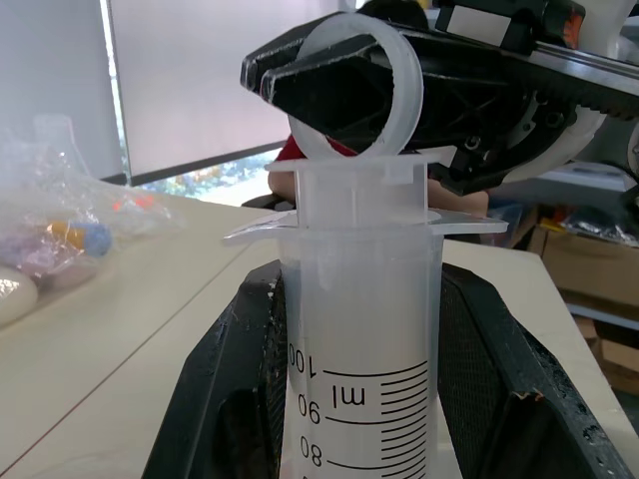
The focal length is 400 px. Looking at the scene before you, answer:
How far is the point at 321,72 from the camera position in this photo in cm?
8.4

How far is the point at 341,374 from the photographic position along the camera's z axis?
3.26 inches

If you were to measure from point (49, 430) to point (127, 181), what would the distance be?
78.4 cm

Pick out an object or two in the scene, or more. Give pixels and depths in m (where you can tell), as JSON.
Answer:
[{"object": "plunger ring", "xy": [361, 86]}, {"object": "syringe", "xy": [359, 330], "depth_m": 0.081}]

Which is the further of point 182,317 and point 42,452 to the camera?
point 182,317

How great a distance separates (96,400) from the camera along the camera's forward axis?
0.907ft

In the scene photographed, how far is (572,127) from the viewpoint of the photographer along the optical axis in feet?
0.383

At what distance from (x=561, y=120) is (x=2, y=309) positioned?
38.3 centimetres

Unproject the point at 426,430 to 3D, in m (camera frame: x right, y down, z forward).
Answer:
(0.024, 0.043, 0.088)

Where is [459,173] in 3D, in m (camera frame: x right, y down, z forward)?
(0.046, -0.023, 0.129)

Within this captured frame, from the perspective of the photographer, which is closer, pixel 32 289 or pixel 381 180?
pixel 381 180

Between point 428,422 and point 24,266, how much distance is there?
35.9 cm

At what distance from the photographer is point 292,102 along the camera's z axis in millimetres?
86

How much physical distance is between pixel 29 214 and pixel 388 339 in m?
0.408

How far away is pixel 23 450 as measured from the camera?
0.239m

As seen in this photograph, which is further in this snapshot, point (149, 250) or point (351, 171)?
point (149, 250)

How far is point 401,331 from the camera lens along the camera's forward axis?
8.1 cm

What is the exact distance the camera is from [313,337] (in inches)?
3.35
